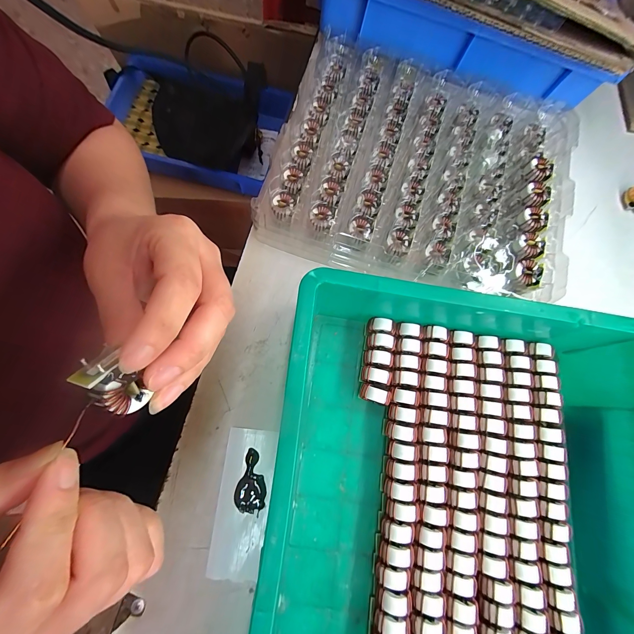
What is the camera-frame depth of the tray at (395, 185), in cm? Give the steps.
Opposite edges: (278, 135), (565, 227)
Actual size across the view ~ 31.8 cm
Apparent size = sqrt((565 - 278)**2 + (227 - 135)**2) = 301 px
Focal length ~ 290 px
Depth = focal length * actual size / apparent size = 290 * 31.8 / 301 = 30.6 cm
